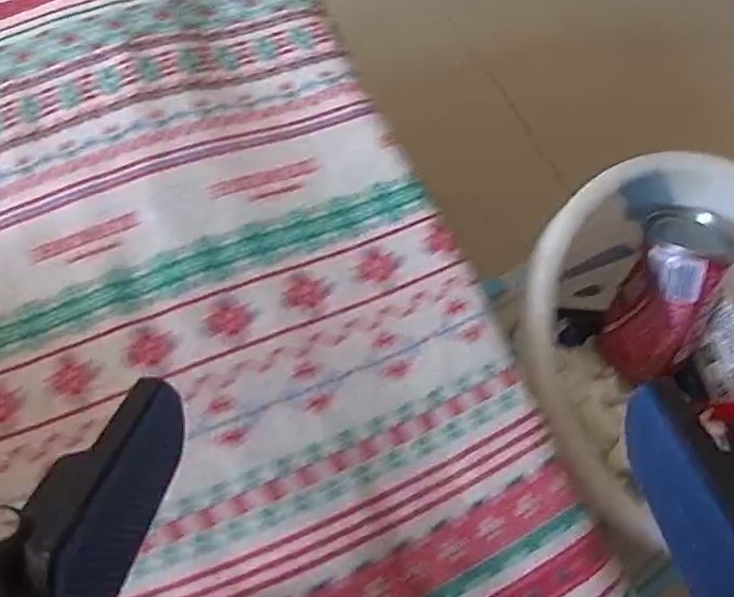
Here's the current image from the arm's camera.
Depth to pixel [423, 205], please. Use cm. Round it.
I'd say 25 cm.

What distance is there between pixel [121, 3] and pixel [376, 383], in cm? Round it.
They're about 20 cm apart.

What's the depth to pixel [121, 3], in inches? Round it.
The camera is 10 in from pixel [121, 3].

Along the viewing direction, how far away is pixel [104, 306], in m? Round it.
Pixel [104, 306] sits about 0.21 m away.

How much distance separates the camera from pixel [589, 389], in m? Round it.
I'd estimate 0.27 m.

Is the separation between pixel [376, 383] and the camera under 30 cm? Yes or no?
yes

